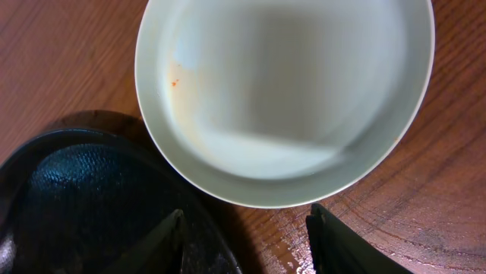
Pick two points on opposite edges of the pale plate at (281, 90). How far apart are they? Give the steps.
Real span ≈ 17.9 cm
Edges: (139, 104), (420, 104)
Span in the image = 420 − 139 = 281 px
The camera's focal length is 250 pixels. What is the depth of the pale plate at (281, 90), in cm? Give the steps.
Depth = focal length × real span ÷ span in the image = 250 × 17.9 ÷ 281 = 15.9 cm
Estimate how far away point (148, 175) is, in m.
0.214
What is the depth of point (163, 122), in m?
0.187
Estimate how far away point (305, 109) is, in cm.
16.8
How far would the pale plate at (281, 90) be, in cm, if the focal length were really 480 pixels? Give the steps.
Depth = focal length × real span ÷ span in the image = 480 × 17.9 ÷ 281 = 30.6 cm
